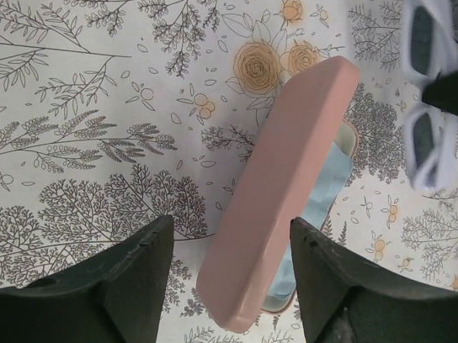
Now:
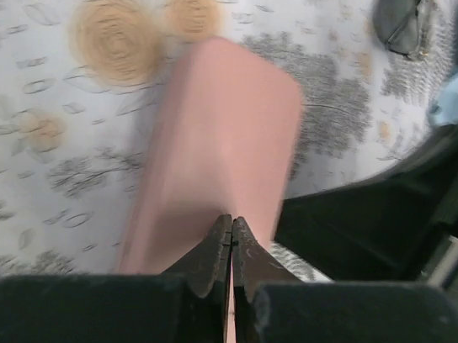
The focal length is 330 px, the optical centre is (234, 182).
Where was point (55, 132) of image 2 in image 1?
[213, 109]
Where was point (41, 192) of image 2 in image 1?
[195, 140]
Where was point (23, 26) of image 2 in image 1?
[213, 50]
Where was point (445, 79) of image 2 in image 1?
out of view
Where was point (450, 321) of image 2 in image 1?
on the gripper
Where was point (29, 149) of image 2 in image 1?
[197, 114]
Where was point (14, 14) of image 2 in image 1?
[211, 43]
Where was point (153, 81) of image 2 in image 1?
[271, 94]
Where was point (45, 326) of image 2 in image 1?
on the gripper
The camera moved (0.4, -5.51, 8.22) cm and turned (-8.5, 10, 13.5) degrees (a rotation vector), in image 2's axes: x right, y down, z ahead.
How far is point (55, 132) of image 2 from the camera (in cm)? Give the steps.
In image 1: (213, 109)
Lens distortion: small
Corrected for the turn = (213, 109) rotated by (8.5, -10, -13.5) degrees = (128, 67)
Parallax in x = 128 − 55 = 73 px
Pixels from centre = 128 − 234 = -106 px
Depth = (focal length × move right − pixels from centre × move ahead) / parallax = (330 × 0.4 − (-106) × 8.22) / 73 = (132 − (-871.32)) / 73 = 1003.32 / 73 = 13.7 cm
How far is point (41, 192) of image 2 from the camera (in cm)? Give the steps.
In image 1: (195, 140)
Lens distortion: small
Corrected for the turn = (195, 140) rotated by (8.5, -10, -13.5) degrees = (118, 105)
Parallax in y = 105 − 192 = -87 px
Pixels from centre = 105 − 182 = -77 px
Depth = (focal length × move down − pixels from centre × move ahead) / parallax = (330 × (-5.51) − (-77) × 8.22) / (-87) = (-1818.3 − (-632.94)) / (-87) = -1185.36 / (-87) = 13.6 cm
